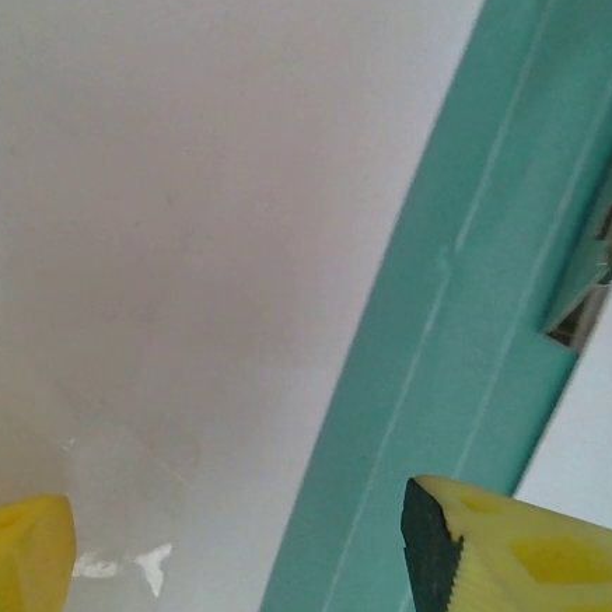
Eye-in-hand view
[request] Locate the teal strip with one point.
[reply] (489, 315)
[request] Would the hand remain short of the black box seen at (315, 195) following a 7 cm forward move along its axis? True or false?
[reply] I don't see the black box anywhere in the frame.
